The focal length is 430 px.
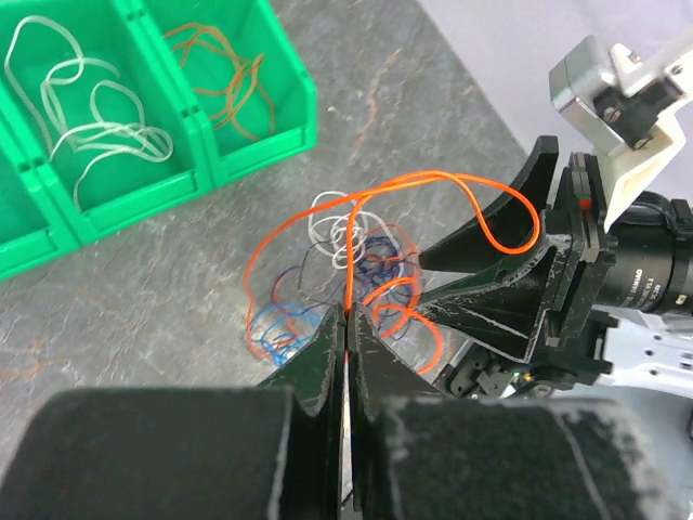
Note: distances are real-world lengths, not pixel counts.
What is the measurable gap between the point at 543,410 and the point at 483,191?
593 mm

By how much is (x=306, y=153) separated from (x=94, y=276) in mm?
249

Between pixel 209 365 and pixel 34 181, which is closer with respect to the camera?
pixel 34 181

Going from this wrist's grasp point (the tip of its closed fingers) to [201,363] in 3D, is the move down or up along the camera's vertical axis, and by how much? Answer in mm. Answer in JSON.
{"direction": "down", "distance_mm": 78}

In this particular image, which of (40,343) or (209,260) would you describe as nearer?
(40,343)

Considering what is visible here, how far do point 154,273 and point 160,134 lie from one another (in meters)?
0.133

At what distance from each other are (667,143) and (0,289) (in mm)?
457

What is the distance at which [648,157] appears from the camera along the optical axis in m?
0.176

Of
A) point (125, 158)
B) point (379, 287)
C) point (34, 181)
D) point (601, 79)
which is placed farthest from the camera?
point (379, 287)

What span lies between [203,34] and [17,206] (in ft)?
0.809

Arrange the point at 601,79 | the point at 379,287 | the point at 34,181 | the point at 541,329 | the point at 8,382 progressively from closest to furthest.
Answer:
the point at 601,79
the point at 541,329
the point at 34,181
the point at 8,382
the point at 379,287

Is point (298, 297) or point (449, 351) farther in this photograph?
point (449, 351)

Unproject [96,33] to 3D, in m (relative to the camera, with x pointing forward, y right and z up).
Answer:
(0.375, -0.229, 0.204)

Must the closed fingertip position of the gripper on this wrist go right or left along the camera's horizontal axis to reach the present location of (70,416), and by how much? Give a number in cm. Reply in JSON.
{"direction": "left", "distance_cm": 2.0}

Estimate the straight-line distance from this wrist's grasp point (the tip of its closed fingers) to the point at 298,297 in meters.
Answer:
0.309

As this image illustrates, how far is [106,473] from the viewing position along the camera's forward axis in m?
0.030

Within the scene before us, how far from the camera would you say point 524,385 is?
0.507m

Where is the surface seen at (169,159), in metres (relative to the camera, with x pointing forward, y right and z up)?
(0.410, -0.179, 0.098)

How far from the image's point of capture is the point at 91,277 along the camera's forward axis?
0.373 metres

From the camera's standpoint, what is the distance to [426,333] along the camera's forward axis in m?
0.515

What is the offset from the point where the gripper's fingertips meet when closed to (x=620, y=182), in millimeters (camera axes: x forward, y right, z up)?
(35, 119, 54)

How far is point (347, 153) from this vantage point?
0.506 metres

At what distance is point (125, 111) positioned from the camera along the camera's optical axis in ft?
1.323

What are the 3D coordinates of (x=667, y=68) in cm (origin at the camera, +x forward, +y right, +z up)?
(15.7, 11.7, 7.2)

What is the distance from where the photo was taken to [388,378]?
0.085 m

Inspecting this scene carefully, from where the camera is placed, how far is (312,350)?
0.102 metres
